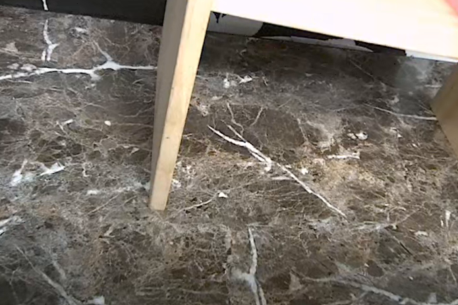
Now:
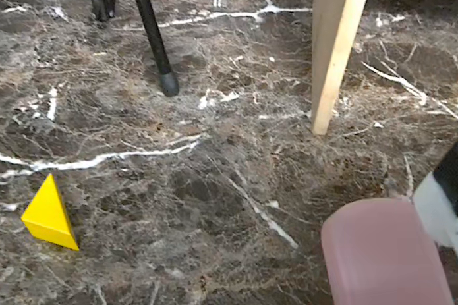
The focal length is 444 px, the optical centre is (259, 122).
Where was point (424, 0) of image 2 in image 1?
[270, 61]
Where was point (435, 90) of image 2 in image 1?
[280, 155]
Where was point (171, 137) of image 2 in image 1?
out of view
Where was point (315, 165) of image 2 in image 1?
[151, 246]
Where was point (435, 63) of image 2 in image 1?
[280, 126]
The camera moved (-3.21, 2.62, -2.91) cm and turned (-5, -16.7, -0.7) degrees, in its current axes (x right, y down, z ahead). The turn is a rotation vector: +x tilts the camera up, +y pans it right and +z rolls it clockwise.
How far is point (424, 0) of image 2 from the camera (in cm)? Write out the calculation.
In image 1: (270, 61)
Lens distortion: small, but non-square pixels can throw off triangulation
Estimated depth ≈ 59.0 cm
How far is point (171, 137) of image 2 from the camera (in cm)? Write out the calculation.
In image 1: out of view, so can't triangulate
Estimated depth ≈ 42.7 cm
